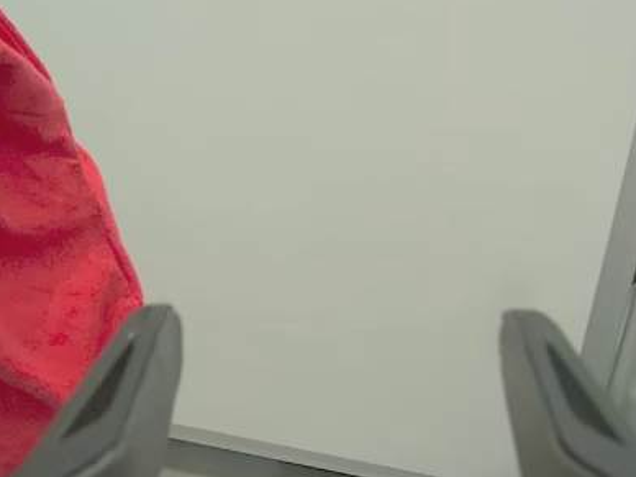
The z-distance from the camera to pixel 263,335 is 893 millimeters.
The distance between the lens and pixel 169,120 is 840 millimeters.
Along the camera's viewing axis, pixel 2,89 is 187 millimeters out.
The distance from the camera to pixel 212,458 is 1022 millimeters.
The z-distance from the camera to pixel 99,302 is 205 millimeters.
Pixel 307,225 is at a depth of 845 millimeters.
